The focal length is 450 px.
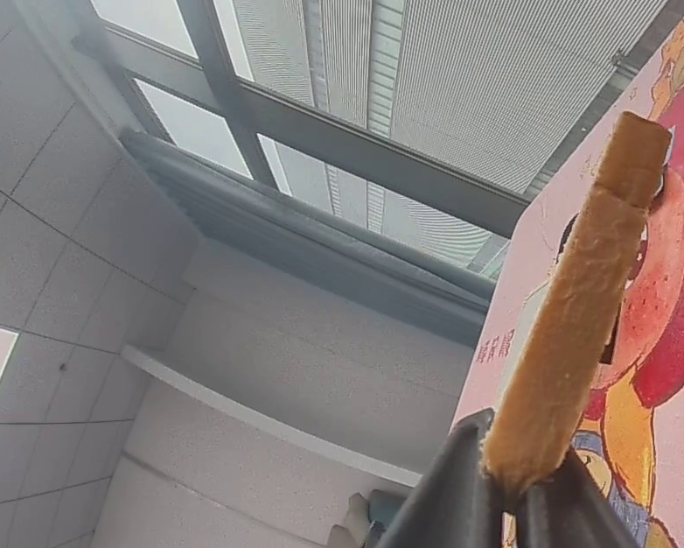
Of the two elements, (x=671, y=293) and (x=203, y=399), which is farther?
(x=203, y=399)

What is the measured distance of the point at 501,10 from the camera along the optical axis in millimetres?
887

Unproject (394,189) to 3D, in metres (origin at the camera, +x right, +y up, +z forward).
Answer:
(0.203, 0.334, 1.806)

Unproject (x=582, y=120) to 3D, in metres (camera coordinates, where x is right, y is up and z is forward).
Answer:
(0.653, 0.423, 1.085)

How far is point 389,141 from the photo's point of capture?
1.778m

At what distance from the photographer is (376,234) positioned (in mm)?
2472

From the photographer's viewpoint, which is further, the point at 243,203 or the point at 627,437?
the point at 243,203

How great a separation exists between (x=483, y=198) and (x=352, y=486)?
10.093 feet

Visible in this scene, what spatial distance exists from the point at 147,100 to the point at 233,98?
1002 mm

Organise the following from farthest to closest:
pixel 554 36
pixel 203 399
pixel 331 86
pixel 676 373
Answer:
1. pixel 203 399
2. pixel 331 86
3. pixel 554 36
4. pixel 676 373

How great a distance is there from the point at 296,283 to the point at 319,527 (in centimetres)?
209.5

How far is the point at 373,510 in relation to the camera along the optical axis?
360.1 centimetres

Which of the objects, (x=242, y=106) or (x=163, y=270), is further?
(x=163, y=270)

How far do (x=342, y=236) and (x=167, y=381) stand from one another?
2.061m

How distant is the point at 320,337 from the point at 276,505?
149.3 cm

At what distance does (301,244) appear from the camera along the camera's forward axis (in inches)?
108.05

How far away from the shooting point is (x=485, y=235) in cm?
230.2

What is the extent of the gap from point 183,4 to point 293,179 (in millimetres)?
1278

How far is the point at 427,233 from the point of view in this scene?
95.32 inches

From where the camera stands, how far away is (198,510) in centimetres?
394.5

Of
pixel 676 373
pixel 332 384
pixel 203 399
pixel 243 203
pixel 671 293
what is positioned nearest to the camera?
pixel 676 373

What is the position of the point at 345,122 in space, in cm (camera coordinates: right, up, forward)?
(-0.7, 60.2, 181.4)

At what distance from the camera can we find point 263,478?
13.052 ft
